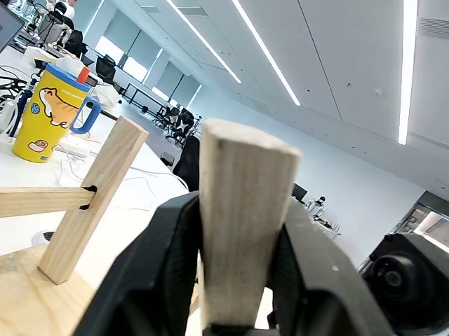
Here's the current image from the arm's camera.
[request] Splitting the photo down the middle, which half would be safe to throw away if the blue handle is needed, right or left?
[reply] right
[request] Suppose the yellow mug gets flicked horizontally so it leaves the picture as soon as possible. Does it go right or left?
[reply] left
